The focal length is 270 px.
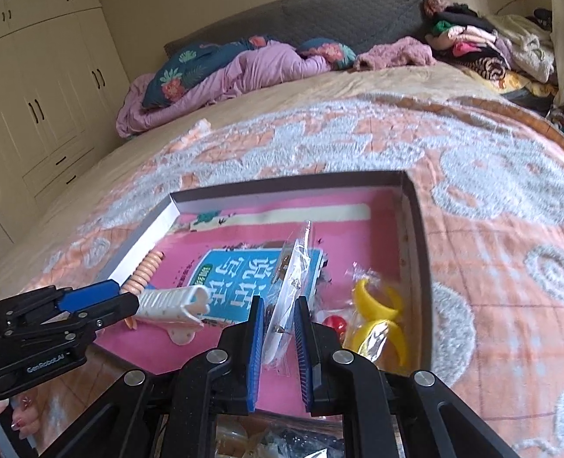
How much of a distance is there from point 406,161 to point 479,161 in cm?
10.9

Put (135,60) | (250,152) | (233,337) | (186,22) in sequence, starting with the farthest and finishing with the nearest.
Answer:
(135,60)
(186,22)
(250,152)
(233,337)

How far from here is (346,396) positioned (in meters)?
0.06

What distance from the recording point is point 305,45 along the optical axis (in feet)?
4.02

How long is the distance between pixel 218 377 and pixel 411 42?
1.64 meters

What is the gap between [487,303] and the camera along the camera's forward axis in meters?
0.14

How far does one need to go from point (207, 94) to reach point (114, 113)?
157.5 centimetres

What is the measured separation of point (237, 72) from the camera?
1.26 metres

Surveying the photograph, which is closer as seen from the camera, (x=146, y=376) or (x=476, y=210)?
(x=146, y=376)

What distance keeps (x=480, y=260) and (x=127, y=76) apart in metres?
3.21

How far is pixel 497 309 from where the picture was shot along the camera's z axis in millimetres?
135

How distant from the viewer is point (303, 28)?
1.50 m

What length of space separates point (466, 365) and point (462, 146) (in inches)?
13.25

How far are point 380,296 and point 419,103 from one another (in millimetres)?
518

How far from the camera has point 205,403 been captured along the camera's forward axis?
0.175 feet

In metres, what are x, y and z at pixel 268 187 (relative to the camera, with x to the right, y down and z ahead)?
(-0.015, -0.048, 0.303)

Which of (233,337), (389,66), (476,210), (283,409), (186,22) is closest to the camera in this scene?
(233,337)

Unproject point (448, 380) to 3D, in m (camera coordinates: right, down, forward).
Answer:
(0.099, 0.089, 0.117)

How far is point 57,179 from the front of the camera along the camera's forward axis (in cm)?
163.6

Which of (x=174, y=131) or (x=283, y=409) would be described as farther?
(x=174, y=131)

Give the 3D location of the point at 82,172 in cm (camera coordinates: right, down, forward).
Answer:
(-178.6, -52.9, 188.4)

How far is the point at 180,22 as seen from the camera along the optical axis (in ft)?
5.77

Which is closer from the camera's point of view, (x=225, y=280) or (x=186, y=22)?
(x=225, y=280)
